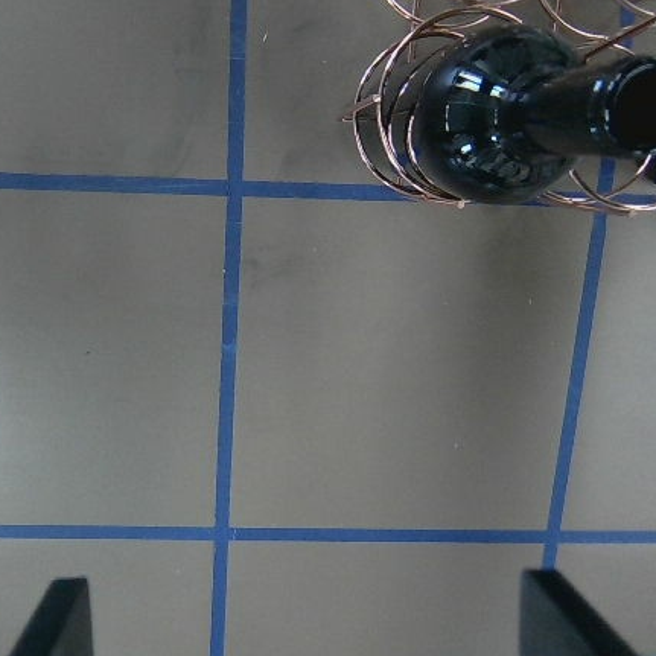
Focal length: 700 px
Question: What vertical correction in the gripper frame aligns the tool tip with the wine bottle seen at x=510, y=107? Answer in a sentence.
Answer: For the arm to point straight at the wine bottle seen at x=510, y=107, its up/down shift in the gripper frame is 130 millimetres up.

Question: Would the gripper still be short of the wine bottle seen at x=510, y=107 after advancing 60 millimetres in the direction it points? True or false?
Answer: True.

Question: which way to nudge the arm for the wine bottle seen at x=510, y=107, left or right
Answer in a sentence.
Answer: Relative to the gripper, the wine bottle seen at x=510, y=107 is on the right.

